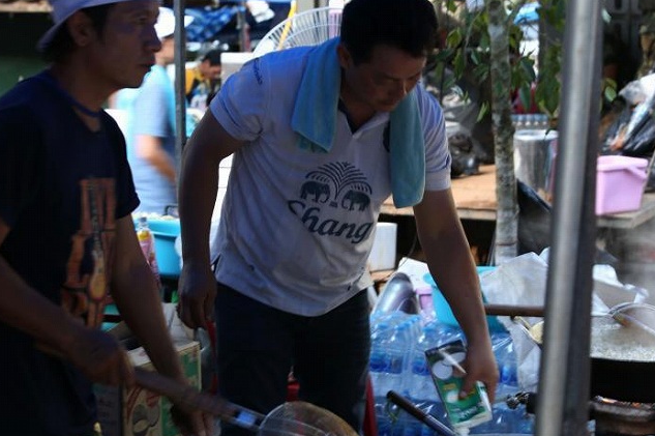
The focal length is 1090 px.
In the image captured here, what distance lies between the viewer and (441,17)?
23.5 ft

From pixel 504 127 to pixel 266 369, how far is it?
2975 mm

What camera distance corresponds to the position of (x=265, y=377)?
2.90 metres

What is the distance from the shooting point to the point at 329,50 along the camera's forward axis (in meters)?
2.86

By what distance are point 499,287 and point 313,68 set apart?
235 centimetres

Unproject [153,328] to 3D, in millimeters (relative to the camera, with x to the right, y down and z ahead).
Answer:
(-422, 269, 2641)

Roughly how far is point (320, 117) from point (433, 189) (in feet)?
1.52

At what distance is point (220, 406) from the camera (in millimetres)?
2282

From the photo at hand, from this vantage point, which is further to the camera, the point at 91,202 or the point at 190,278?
the point at 190,278

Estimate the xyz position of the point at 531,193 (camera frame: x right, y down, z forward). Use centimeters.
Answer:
(120, -15, 642)

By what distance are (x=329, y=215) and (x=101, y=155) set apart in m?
0.77

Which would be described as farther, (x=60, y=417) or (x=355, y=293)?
(x=355, y=293)

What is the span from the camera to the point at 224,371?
2.94m

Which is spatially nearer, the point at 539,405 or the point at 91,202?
the point at 539,405

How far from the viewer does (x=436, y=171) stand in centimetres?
305

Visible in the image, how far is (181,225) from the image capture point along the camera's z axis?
3.00 meters

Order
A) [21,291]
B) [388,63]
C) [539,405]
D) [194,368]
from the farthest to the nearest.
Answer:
1. [194,368]
2. [388,63]
3. [21,291]
4. [539,405]

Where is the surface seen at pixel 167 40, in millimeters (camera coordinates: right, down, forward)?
(-866, -955, 5904)

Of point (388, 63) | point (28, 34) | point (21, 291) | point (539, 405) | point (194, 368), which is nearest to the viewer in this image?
point (539, 405)

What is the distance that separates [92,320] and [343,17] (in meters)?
1.01

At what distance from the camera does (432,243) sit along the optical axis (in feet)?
10.3

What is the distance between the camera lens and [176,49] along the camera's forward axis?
492 cm

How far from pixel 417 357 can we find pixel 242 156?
1.96 m
